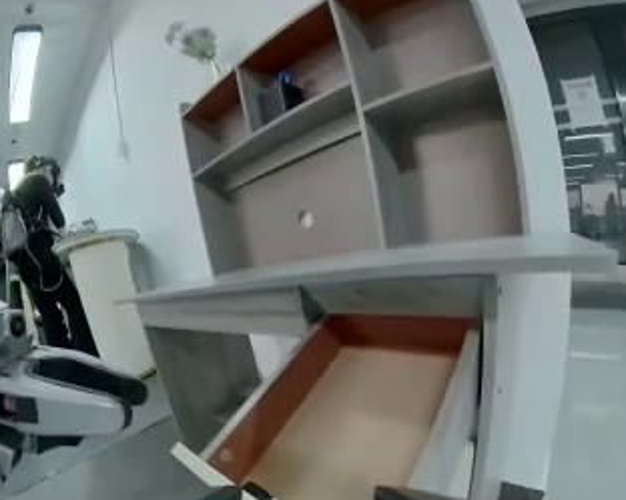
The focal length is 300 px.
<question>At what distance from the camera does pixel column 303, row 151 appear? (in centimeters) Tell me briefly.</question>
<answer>Pixel column 303, row 151 has a depth from the camera of 54.6 centimeters.</answer>
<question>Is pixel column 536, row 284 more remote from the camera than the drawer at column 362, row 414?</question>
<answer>Yes</answer>
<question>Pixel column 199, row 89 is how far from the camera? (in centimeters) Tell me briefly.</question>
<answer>From the viewpoint of this photo, pixel column 199, row 89 is 76.3 centimeters away.</answer>
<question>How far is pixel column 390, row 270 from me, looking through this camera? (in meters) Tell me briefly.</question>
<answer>Pixel column 390, row 270 lies at roughly 0.162 meters from the camera.</answer>
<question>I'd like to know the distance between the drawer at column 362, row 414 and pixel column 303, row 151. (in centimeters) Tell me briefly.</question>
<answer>Straight-line distance, the drawer at column 362, row 414 to pixel column 303, row 151: 46.3 centimeters.</answer>
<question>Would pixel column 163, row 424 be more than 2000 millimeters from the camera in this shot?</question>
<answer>No</answer>
